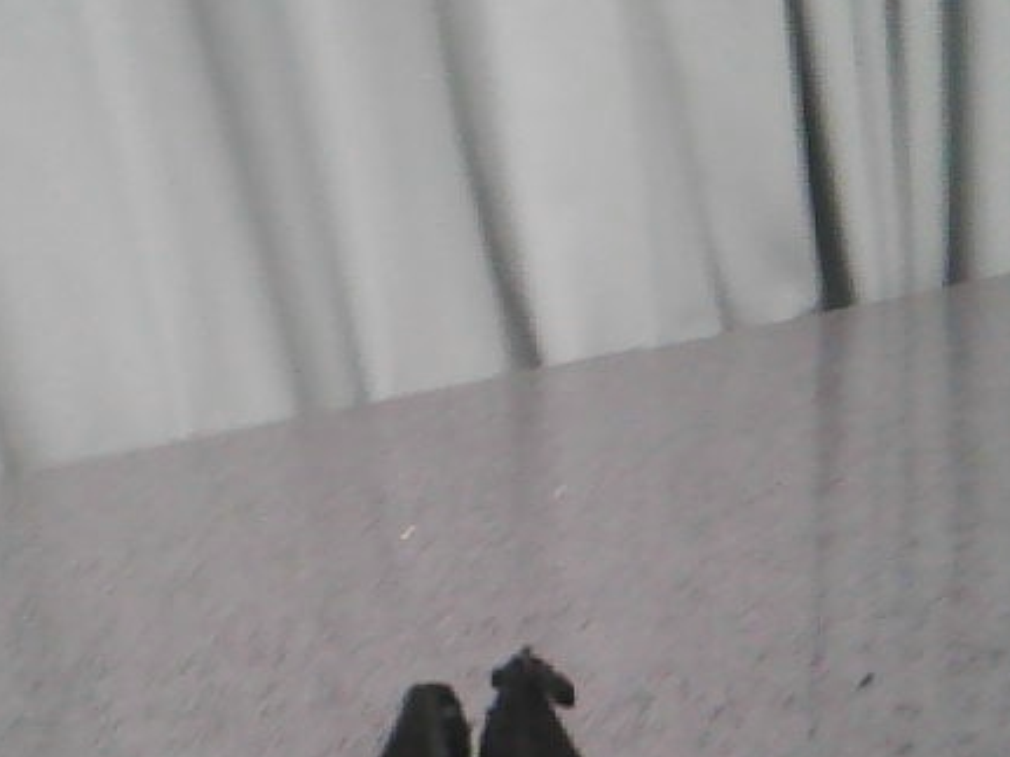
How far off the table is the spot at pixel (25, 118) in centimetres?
17.5
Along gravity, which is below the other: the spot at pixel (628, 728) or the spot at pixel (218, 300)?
spot at pixel (628, 728)
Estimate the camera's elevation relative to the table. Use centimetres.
18.3
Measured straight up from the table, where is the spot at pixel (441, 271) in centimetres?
6.8
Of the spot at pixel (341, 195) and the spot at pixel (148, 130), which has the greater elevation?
spot at pixel (148, 130)
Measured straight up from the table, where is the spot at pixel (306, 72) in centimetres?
18.5
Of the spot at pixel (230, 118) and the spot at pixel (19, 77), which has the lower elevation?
spot at pixel (230, 118)
